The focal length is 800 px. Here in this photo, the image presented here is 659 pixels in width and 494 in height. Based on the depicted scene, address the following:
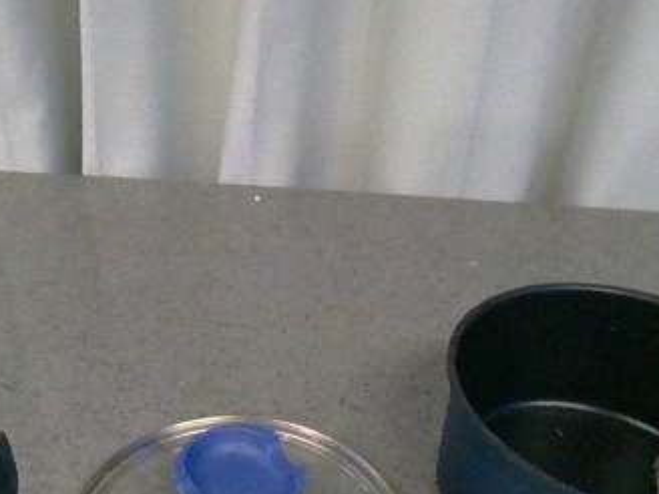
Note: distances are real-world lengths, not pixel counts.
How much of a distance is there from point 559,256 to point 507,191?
10.3 centimetres

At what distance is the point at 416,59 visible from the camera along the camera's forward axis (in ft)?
2.249

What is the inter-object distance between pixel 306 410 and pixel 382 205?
29.7 cm

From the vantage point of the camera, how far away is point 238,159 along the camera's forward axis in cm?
73.0

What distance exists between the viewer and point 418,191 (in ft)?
2.459

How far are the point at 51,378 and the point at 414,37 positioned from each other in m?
0.401

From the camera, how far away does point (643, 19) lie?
2.211ft

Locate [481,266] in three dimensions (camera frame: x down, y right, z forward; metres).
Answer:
(0.016, 0.117, 0.641)

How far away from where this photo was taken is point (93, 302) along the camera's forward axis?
0.560 m

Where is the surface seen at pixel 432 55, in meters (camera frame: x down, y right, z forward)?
(-0.157, 0.084, 0.682)

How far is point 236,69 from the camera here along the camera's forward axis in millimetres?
680

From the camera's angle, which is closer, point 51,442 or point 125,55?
point 51,442

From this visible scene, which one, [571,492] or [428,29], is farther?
[428,29]

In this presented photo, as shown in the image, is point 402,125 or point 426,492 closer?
point 426,492

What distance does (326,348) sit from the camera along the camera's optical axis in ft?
1.739

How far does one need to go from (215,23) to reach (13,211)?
23.9cm

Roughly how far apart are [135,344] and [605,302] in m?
0.286

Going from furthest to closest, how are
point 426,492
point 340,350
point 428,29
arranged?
point 428,29 → point 340,350 → point 426,492

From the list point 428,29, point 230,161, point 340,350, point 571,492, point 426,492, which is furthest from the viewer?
point 230,161

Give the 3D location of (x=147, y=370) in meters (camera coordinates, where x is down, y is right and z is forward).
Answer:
(0.078, -0.114, 0.493)

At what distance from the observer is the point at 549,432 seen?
0.466 metres

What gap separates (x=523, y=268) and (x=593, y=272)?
0.056m

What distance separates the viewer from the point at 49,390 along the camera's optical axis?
1.542 feet
